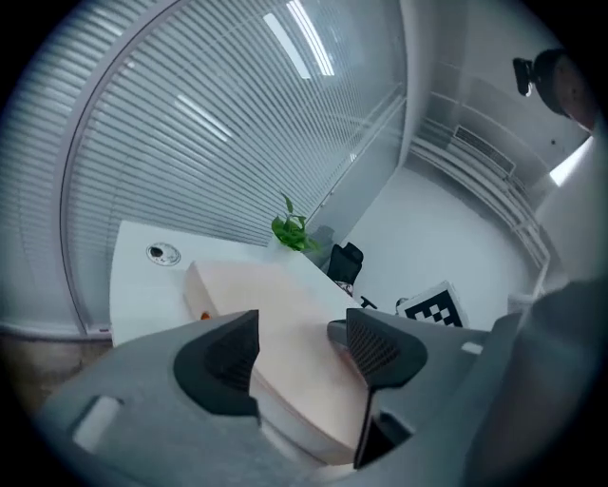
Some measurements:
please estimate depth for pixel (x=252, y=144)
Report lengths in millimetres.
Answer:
Roughly 431 millimetres.
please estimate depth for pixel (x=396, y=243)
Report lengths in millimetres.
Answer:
Roughly 1796 millimetres.
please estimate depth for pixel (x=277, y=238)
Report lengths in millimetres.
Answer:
Roughly 431 millimetres.
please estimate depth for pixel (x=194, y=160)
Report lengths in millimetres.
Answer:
Roughly 335 millimetres.
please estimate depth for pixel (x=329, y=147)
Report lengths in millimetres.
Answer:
Roughly 688 millimetres.
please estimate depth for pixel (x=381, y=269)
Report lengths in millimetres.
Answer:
Roughly 1838 millimetres.
